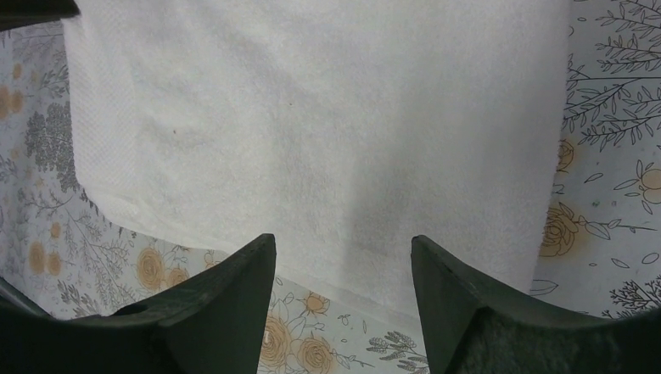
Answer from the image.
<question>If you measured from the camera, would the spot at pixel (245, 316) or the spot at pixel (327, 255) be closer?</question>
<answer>the spot at pixel (245, 316)</answer>
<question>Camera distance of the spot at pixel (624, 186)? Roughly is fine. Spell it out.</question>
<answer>seventeen centimetres</answer>
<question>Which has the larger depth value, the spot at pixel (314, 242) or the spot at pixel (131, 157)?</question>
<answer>the spot at pixel (131, 157)</answer>
